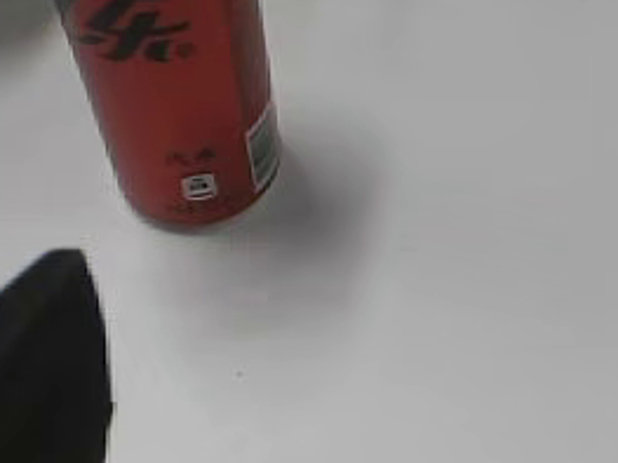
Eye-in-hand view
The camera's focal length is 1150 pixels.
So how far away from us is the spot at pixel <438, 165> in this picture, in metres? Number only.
0.384
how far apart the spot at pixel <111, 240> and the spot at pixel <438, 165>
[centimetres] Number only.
10.8
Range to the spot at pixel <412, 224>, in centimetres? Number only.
37.2
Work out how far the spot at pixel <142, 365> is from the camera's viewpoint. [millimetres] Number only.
353
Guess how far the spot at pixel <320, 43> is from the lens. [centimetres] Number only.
41.9
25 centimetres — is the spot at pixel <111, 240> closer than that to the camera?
nope
